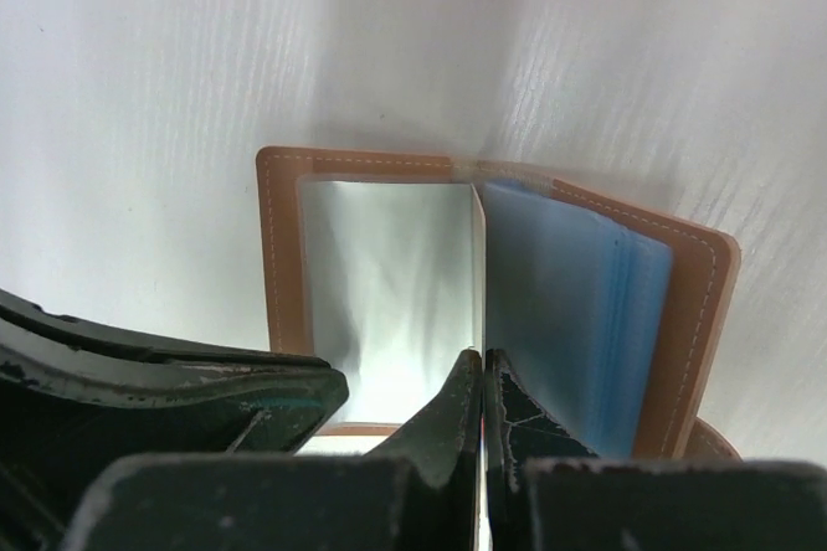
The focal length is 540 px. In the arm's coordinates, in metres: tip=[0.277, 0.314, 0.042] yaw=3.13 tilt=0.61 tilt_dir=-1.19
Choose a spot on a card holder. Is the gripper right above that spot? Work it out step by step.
Card holder: pixel (299, 164)
Going straight down, the gripper lands at: (498, 337)
Offset right in the picture: about -0.072 m
Offset up in the picture: about 0.049 m
Picture right, in the arm's axes = (cos(yaw), sin(yaw)) = (cos(3.13), sin(3.13)) = (-1.000, 0.012)
Picture up, in the arm's axes = (-sin(yaw), cos(yaw)) = (-0.012, -1.000)
Move = offset right * picture right + offset up * picture up = -0.072 * (-1.000, 0.012) + 0.049 * (-0.012, -1.000) = (0.071, -0.050) m
Goal = tip + move = (0.277, 0.314) + (0.071, -0.050) = (0.348, 0.264) m
Distance to move = sqrt(0.071^2 + (-0.050)^2) = 0.087 m
Lined up (within 0.02 m)? 0.087 >= 0.02, so no
